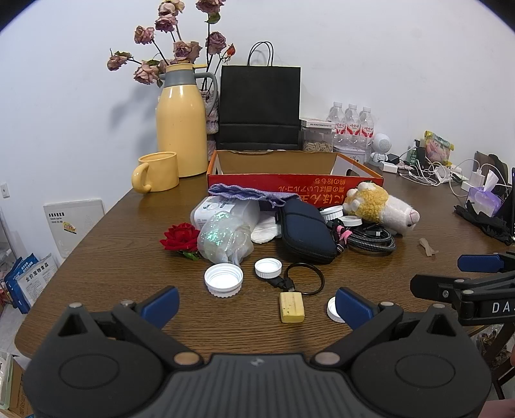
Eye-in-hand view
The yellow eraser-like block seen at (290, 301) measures 0.022 m across.
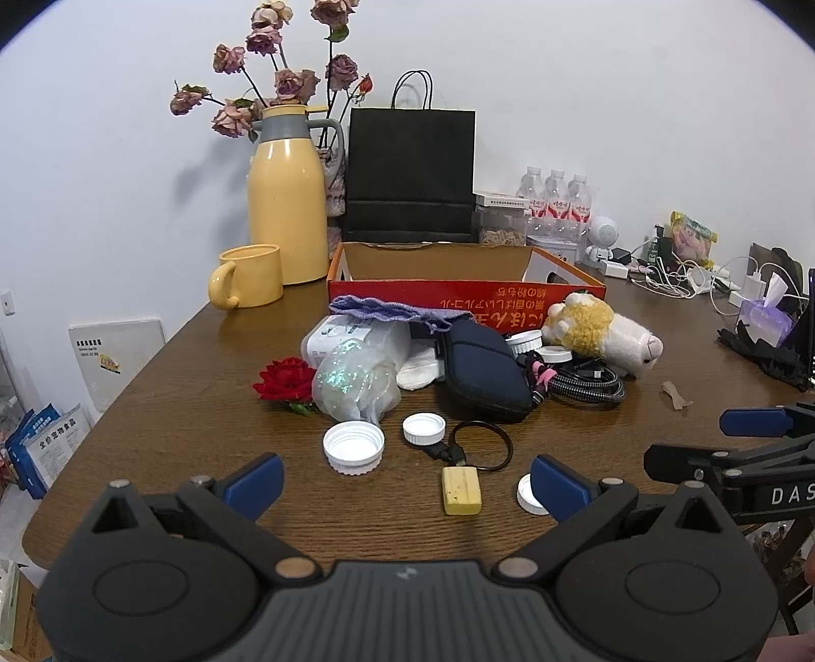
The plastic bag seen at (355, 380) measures 0.058 m across.
